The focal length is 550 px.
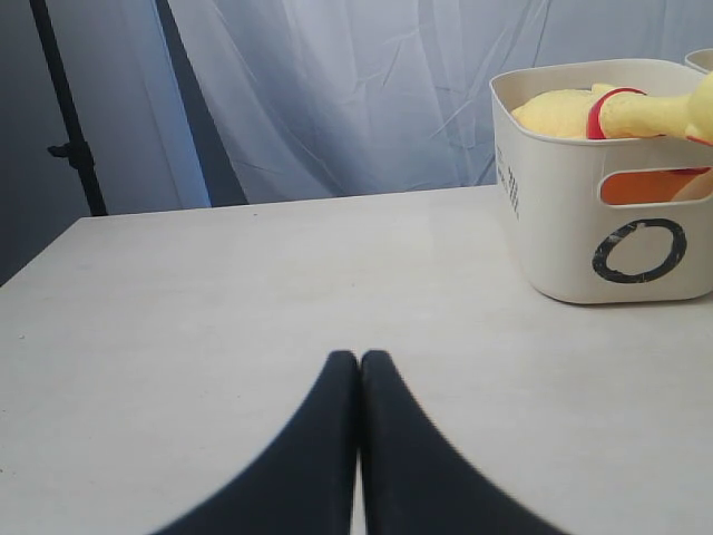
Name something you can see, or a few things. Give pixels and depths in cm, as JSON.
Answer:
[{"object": "dark stand", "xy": [80, 152], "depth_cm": 81.3}]

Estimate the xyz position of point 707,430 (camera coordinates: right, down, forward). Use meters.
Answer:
(0.212, 0.113, 0.333)

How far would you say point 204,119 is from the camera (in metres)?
1.017

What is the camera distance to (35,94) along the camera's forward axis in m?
1.052

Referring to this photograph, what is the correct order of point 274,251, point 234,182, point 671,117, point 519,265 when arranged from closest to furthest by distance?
point 671,117, point 519,265, point 274,251, point 234,182

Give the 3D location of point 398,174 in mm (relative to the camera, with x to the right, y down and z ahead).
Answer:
(71, -112, 900)

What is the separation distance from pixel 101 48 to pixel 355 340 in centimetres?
87.2

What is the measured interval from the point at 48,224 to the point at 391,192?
0.780 meters

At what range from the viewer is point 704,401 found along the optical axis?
1.158ft

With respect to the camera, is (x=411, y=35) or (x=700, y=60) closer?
(x=700, y=60)

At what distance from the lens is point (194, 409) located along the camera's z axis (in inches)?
15.72

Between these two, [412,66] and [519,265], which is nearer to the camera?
[519,265]

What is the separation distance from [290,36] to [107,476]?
655 millimetres

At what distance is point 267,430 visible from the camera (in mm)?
374

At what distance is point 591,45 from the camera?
0.731 meters

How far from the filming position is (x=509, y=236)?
0.539 metres

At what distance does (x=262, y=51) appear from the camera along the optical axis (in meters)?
0.853

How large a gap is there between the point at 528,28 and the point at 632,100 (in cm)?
41.8
